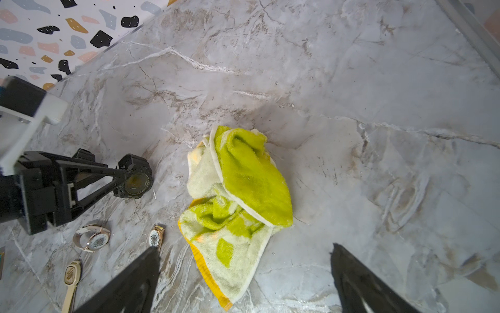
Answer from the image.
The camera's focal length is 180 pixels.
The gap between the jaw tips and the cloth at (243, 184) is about 11.5 cm.
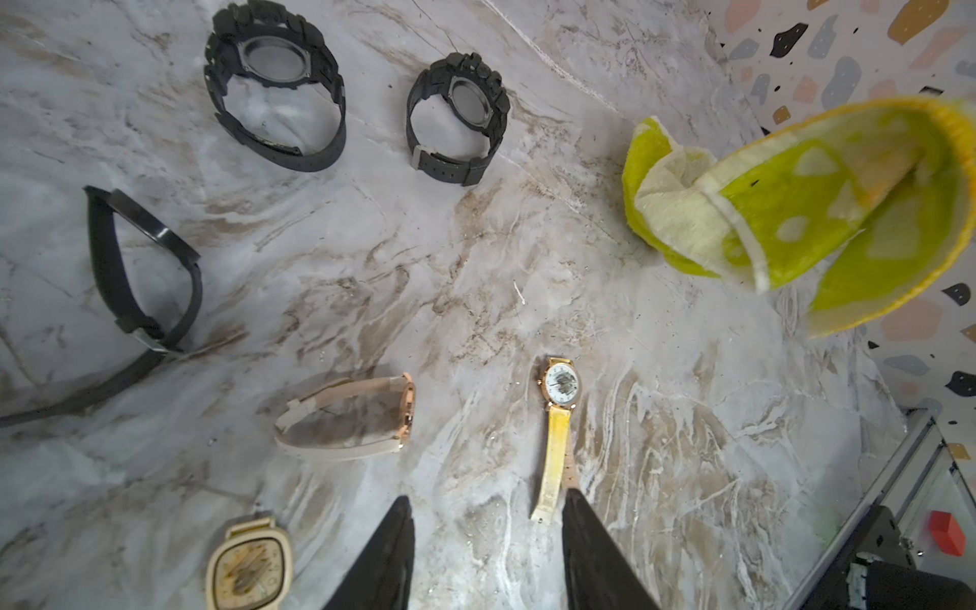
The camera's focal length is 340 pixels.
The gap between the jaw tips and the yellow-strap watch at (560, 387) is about 16.0 cm.
